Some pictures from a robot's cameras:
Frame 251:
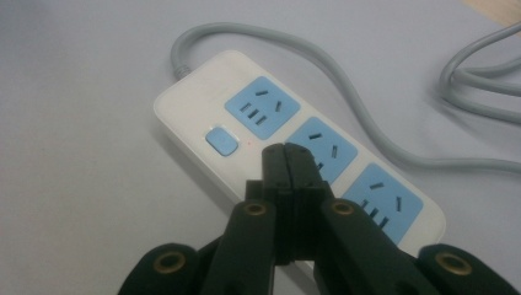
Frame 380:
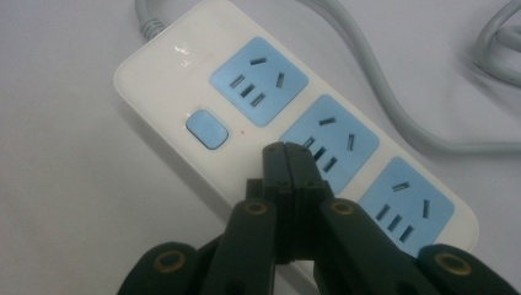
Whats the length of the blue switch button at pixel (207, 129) 1.8 centimeters
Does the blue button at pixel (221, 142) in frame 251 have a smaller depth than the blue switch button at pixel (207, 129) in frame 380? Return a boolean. false
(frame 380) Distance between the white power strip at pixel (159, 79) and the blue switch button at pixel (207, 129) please 3.2 centimeters
